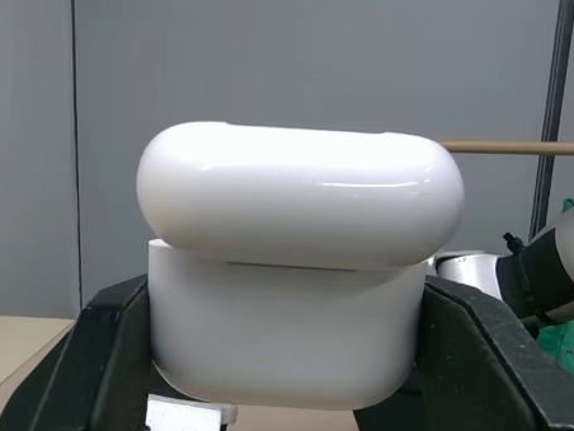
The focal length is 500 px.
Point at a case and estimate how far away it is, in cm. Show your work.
Location: (287, 303)
Opposite edges: (286, 406), (303, 130)
Size in the image = √((303 − 286)² + (406 − 130)²) = 277 px
Real size ≈ 4.9 cm
Distance from the camera = focal length × real size / size in the image = 500 × 4.9 / 277 = 8.8 cm
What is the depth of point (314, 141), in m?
0.076
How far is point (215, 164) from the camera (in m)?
0.073
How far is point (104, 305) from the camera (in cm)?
8.1
